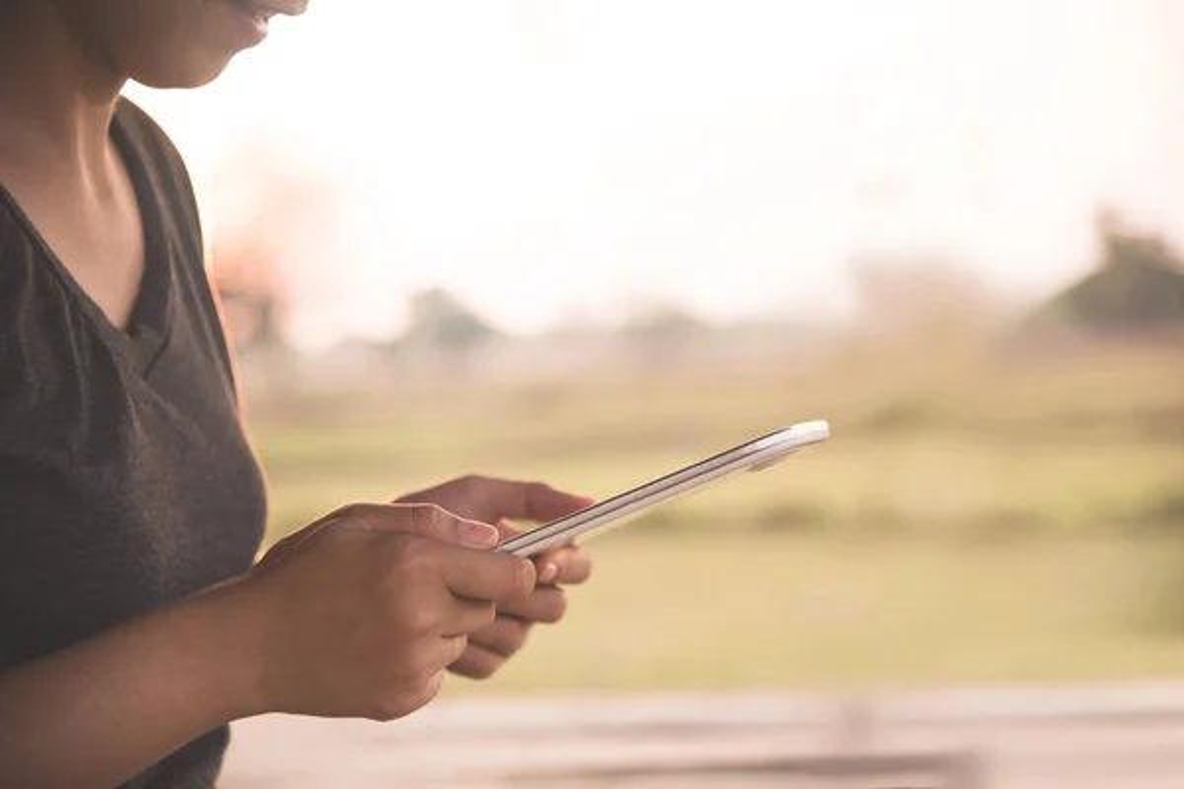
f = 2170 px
Operator: Say the depth of the white tablet. Answer in centimetres.
Robot: 88.9 cm
Operator: Say the depth of the surface at (164, 30). Answer in centimetres.
Robot: 93.2 cm
Operator: Camera-to-surface at (427, 563) range? Answer in centimetres.
Robot: 85.1 cm
Operator: Camera distance of the surface at (24, 348)? Answer in centimetres.
Robot: 87.5 cm
